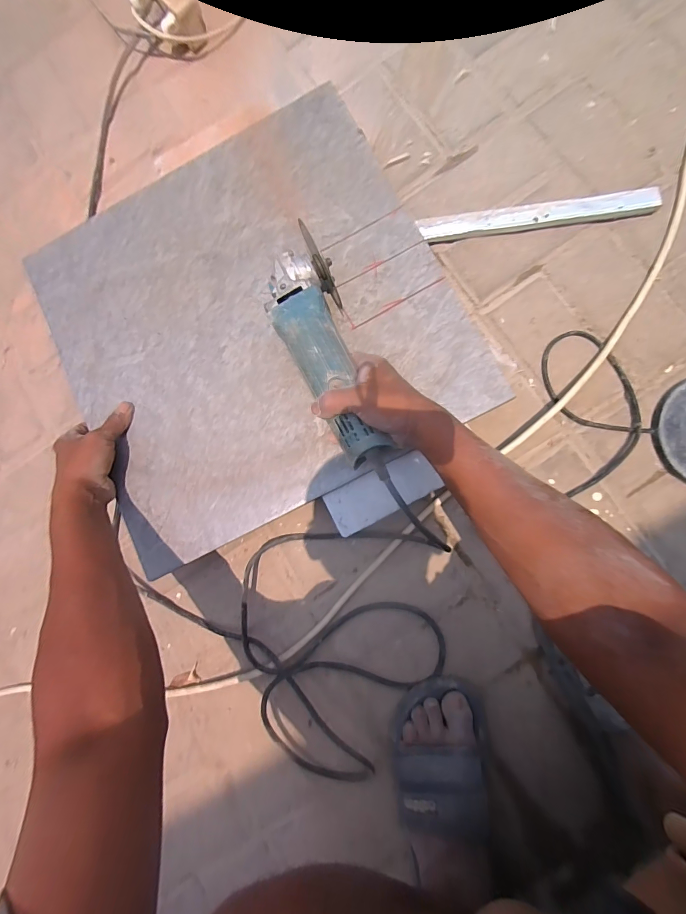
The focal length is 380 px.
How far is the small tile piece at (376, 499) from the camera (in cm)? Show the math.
Edge pixels: (332, 518), (431, 465)
Physical span: about 13.6 cm
Apparent span = sqrt((431 - 332)^2 + (518 - 465)^2) = 112 px
Depth = focal length * physical span / apparent span = 380 * 13.6 / 112 = 46.1 cm
